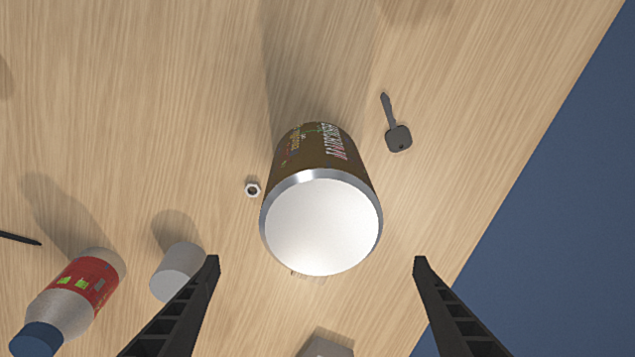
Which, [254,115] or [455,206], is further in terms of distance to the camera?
[455,206]

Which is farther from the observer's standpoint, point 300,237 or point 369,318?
point 369,318

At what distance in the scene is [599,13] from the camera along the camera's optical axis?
25.9cm

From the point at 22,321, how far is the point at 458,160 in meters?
0.47

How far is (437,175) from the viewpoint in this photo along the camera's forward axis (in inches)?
12.20

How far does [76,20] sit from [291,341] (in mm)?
360

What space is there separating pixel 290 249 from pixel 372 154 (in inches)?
5.14

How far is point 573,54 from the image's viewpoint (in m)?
0.27

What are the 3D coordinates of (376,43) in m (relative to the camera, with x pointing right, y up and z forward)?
(0.045, 0.103, 0.263)

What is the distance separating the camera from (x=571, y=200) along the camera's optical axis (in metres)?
1.08

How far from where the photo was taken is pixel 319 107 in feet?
0.93

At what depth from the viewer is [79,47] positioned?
258 millimetres

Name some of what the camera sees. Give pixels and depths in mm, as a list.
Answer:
- nut [250,192]: 308 mm
- bottle [68,302]: 271 mm
- cylinder [176,270]: 293 mm
- can [319,202]: 193 mm
- key [395,131]: 288 mm

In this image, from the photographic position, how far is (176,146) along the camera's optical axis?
0.956 feet

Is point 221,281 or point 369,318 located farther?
point 369,318

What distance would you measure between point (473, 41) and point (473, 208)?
15.0 centimetres

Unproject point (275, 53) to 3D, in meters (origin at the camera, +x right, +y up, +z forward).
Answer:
(-0.032, 0.096, 0.264)

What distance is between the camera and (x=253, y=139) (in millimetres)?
291
